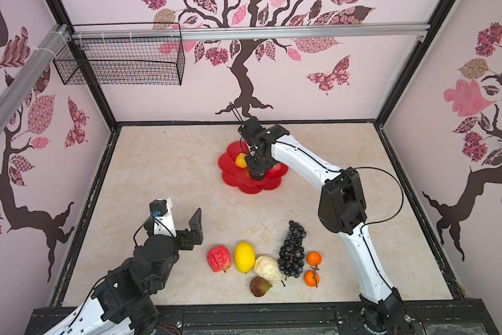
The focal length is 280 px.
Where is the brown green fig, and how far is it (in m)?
(259, 286), 0.773 m
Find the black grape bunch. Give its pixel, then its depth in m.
(291, 255), 0.841 m
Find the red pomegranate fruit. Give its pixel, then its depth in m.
(219, 258), 0.807 m
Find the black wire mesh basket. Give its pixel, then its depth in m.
(116, 52), 0.952 m
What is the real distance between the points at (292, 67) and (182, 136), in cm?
52.6
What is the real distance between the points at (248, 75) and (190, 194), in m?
0.516
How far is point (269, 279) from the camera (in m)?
0.794
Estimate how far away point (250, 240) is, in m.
0.909
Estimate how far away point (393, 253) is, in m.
0.874
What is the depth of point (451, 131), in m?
0.879
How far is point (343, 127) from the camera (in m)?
1.217
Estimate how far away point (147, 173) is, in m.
1.079
